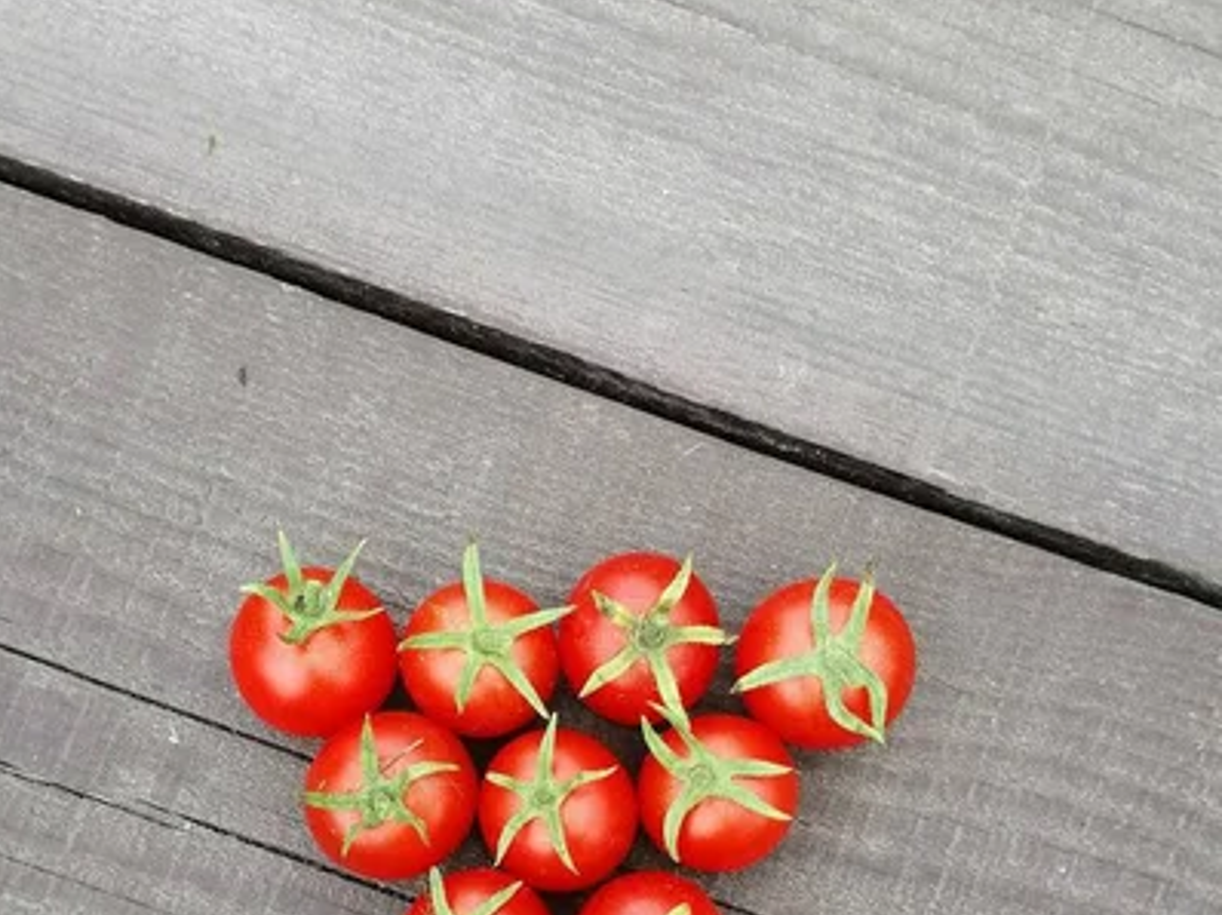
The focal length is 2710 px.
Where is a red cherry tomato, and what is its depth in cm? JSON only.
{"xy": [311, 646], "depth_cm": 45.6}
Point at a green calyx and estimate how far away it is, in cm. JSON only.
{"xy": [833, 661], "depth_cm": 45.0}
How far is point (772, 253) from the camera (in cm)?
50.6
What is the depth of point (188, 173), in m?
0.509
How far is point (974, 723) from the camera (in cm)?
49.1
